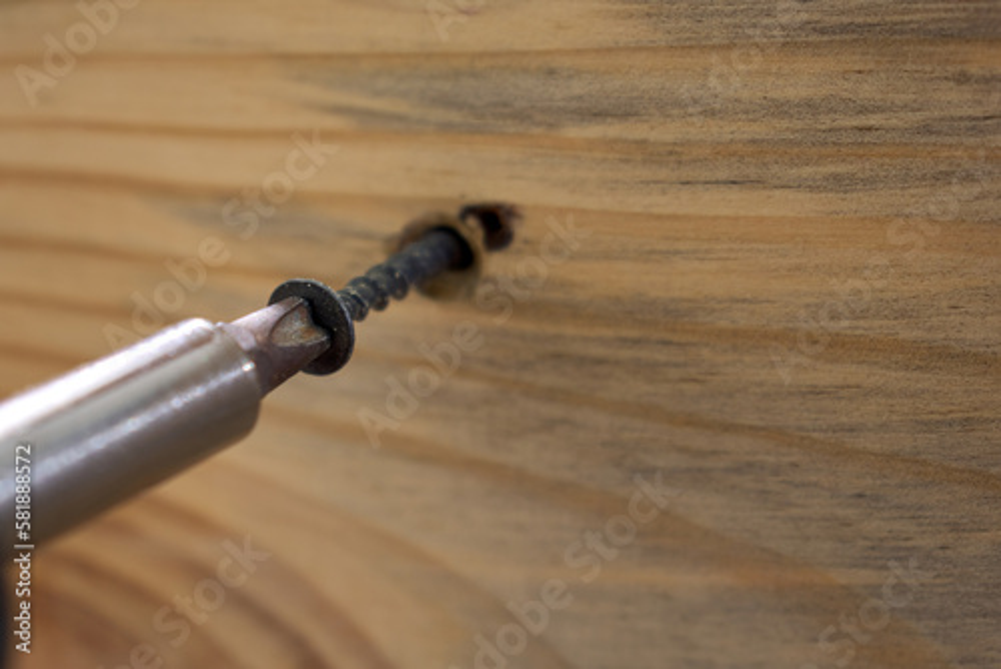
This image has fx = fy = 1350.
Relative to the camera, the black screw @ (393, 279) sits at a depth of 12.7 centimeters.
